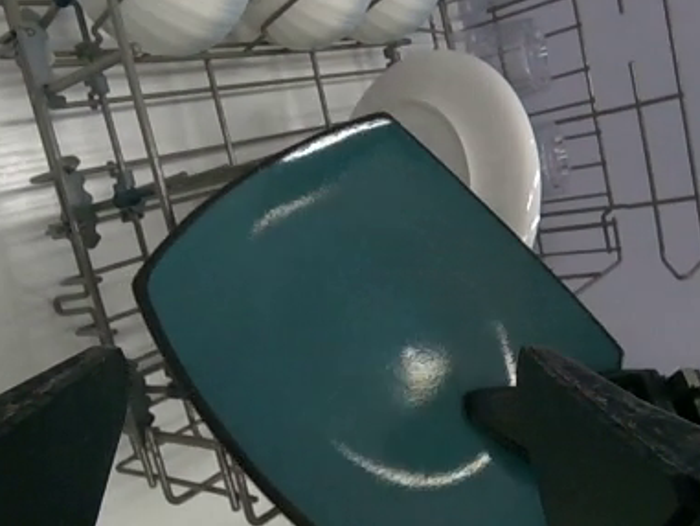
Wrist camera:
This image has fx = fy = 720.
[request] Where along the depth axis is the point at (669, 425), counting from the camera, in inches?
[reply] That's 3.8 inches.
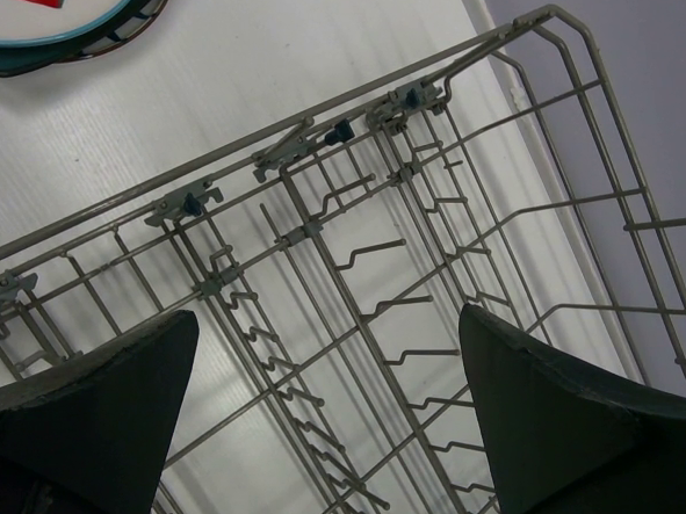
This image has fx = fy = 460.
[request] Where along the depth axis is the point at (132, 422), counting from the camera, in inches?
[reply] That's 4.1 inches.
